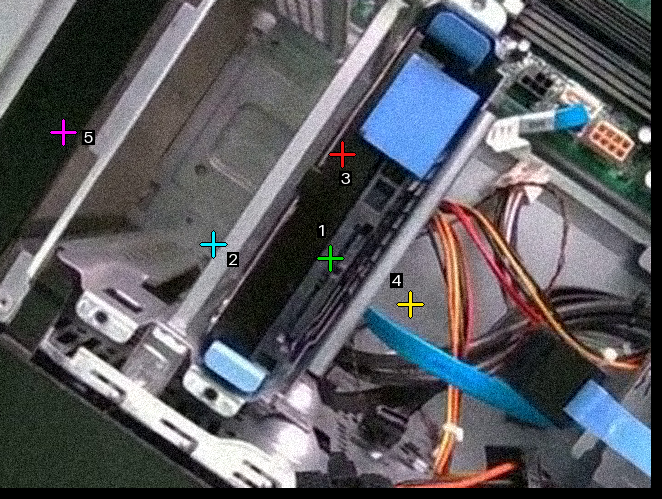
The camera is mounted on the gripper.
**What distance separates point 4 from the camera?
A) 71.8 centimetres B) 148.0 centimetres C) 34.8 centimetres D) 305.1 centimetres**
C) 34.8 centimetres

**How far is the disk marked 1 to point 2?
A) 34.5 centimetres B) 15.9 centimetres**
B) 15.9 centimetres

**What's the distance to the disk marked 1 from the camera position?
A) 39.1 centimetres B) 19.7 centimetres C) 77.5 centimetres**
B) 19.7 centimetres

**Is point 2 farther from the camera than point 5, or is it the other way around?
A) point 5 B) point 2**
B) point 2

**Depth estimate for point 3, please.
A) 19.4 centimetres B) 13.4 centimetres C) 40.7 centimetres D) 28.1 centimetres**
A) 19.4 centimetres

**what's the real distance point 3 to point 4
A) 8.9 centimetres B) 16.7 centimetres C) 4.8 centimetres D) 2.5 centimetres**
B) 16.7 centimetres

